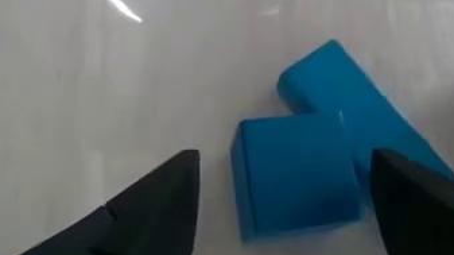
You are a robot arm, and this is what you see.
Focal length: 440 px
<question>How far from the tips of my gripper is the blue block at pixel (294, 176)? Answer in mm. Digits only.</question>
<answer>4</answer>
